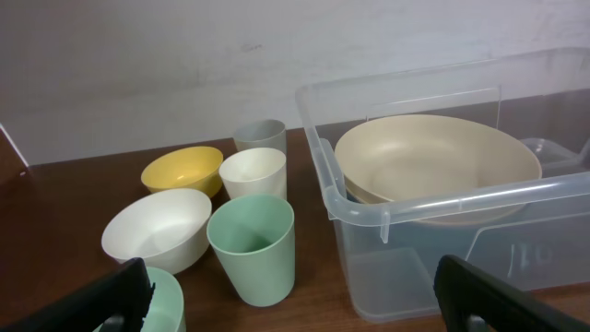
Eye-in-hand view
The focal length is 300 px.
Operator: Which is farther away in this picture, the container seen at 521,93 or the green cup seen at 251,227?
1) the container
2) the green cup
Robot: 1
Operator: How wide does the green cup seen at 251,227 measure?
1) 29 millimeters
2) 43 millimeters
3) 95 millimeters
4) 64 millimeters
Robot: 4
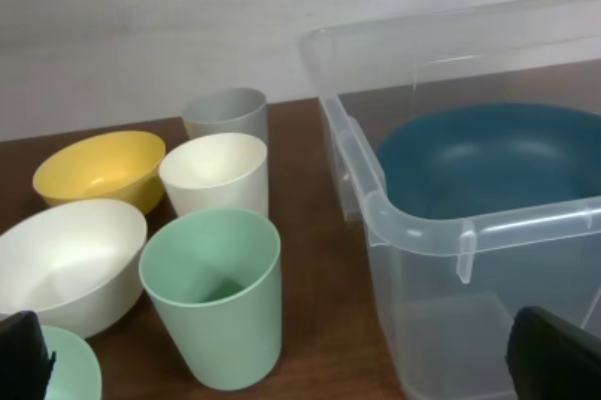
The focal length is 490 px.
Operator: Which is farther away in this picture, the green cup seen at 211,269 or the blue bowl?
1) the green cup
2) the blue bowl
Robot: 2
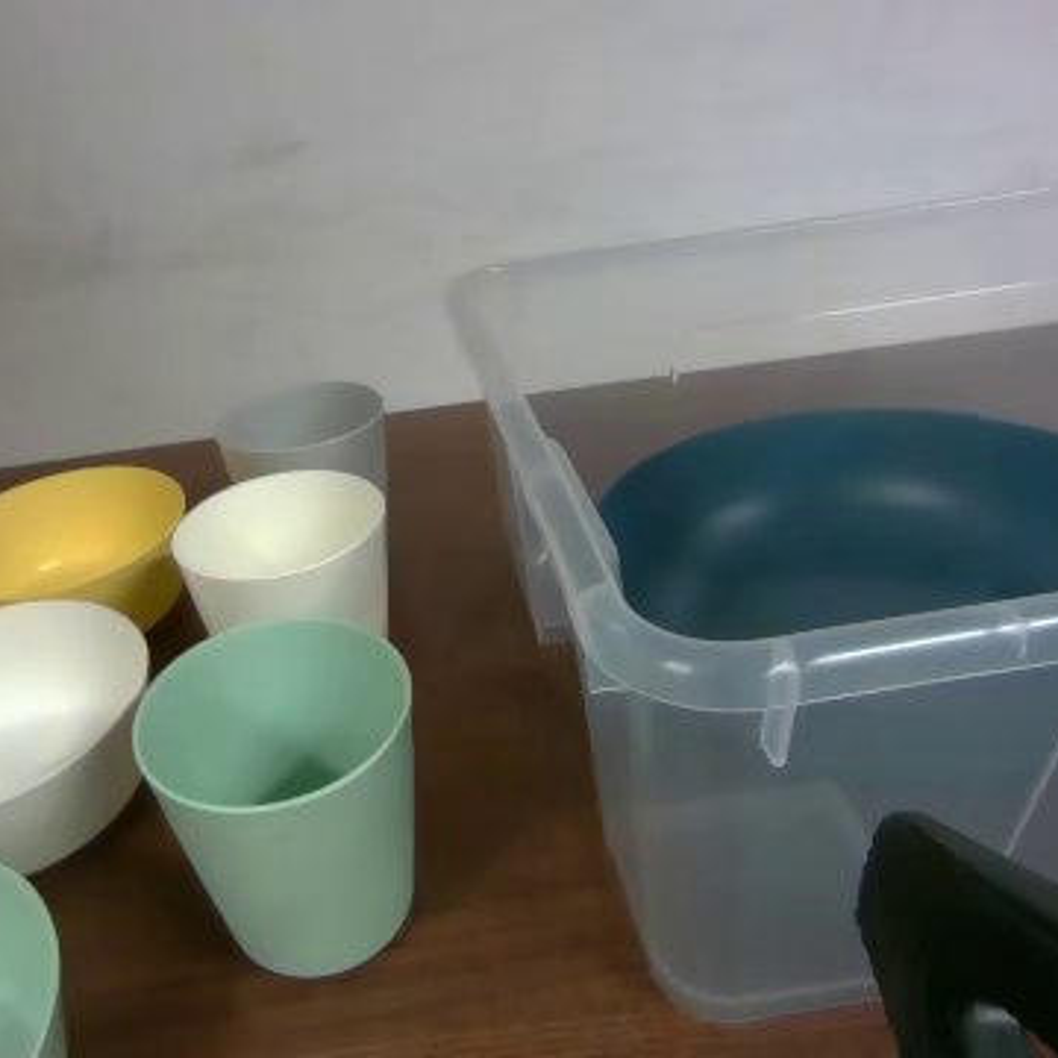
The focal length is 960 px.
Operator: Which is farther away in this picture, the blue bowl or the green cup?
1) the blue bowl
2) the green cup
Robot: 1
